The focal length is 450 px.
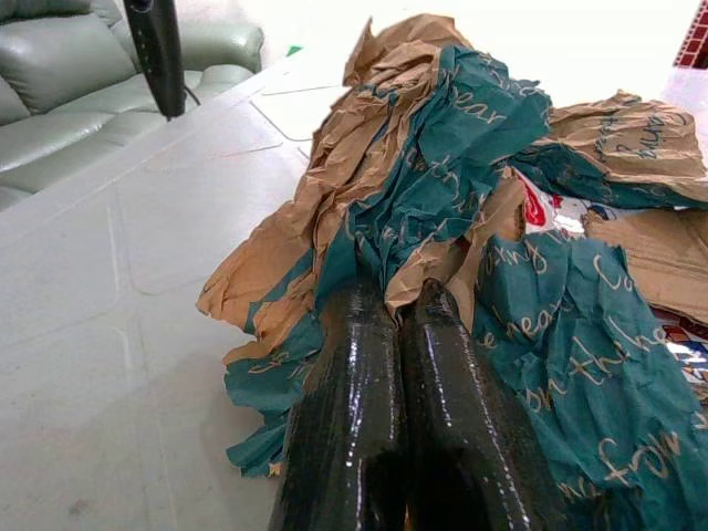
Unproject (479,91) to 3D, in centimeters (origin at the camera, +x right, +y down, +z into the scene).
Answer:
(3.1, -4.6, 11.5)

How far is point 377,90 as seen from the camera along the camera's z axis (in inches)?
4.79

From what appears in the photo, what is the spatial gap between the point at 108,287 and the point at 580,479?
15.7 cm

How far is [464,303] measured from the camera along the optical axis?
114 mm

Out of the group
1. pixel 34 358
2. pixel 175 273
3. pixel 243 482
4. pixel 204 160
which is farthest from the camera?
pixel 204 160

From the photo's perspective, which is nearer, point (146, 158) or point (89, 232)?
point (89, 232)

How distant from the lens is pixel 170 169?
0.246 m

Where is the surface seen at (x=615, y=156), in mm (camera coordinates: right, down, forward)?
(130, -56, 224)

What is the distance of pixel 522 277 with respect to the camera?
117 millimetres

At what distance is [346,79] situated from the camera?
14.0 centimetres

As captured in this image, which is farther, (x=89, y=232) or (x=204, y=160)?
(x=204, y=160)

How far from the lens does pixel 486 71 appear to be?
0.122m

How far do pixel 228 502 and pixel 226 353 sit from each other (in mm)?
44

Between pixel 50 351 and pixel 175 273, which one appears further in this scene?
pixel 175 273

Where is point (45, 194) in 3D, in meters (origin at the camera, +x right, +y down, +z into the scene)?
(-0.153, -0.037, 0.219)

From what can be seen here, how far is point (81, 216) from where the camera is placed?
0.203m

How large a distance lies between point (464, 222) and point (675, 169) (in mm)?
170

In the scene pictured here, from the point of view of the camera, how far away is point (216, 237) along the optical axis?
191 millimetres

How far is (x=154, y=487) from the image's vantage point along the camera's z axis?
10.3 centimetres

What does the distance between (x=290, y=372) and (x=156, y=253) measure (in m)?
0.095

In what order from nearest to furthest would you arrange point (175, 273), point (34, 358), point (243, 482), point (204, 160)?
1. point (243, 482)
2. point (34, 358)
3. point (175, 273)
4. point (204, 160)

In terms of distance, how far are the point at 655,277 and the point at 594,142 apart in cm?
10.1
